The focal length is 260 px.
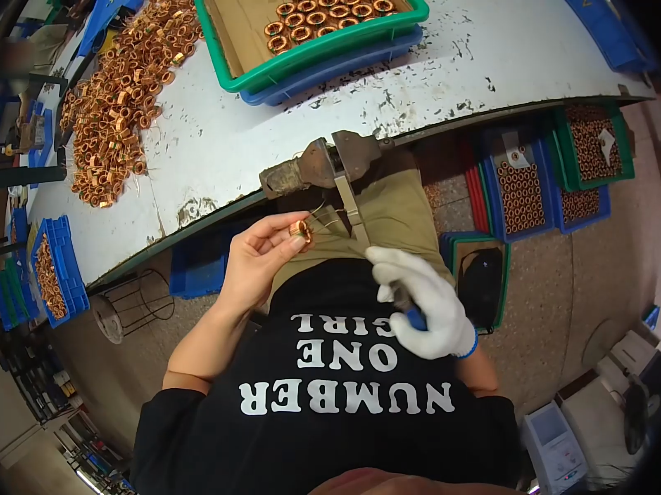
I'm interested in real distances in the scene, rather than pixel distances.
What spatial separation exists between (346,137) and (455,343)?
0.240m

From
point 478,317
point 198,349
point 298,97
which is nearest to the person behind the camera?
point 198,349

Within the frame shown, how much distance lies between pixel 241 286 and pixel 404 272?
164mm

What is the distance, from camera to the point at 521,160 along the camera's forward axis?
2.144 ft

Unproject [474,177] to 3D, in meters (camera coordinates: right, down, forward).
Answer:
(0.542, -0.260, 0.815)

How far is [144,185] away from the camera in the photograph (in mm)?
383

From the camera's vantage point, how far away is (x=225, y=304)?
0.850 ft

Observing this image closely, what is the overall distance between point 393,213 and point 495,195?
18.48 inches

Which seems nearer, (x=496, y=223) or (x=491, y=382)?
(x=491, y=382)

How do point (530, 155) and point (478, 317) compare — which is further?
point (478, 317)

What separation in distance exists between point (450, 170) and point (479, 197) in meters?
0.254

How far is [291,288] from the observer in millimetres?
486

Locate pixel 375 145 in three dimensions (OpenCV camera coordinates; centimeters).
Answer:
(4.8, -10.7, 24.9)

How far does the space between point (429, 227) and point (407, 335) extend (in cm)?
31.7

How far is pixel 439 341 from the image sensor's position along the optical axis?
0.227 m

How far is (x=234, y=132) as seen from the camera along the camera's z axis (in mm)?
337

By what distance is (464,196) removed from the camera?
0.945 m

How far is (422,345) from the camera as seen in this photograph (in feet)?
0.754

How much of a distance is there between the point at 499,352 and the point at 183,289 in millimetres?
1642

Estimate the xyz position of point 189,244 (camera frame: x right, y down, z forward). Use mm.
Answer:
(-676, -17, 1086)

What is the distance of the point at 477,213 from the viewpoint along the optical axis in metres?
0.884

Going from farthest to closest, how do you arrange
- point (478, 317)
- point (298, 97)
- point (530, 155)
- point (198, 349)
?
1. point (478, 317)
2. point (530, 155)
3. point (298, 97)
4. point (198, 349)
